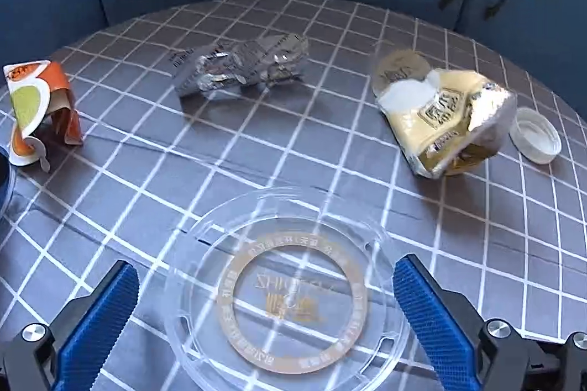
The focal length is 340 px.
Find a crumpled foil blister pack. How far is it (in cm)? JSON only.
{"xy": [239, 65], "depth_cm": 17.1}
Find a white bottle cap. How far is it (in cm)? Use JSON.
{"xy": [537, 134], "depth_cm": 17.0}
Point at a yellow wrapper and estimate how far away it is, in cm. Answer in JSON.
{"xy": [443, 117], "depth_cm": 14.7}
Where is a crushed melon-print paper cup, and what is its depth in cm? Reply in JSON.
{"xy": [40, 106], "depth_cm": 13.6}
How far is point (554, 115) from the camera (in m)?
0.190
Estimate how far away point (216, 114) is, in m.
0.180
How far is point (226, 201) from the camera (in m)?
0.148
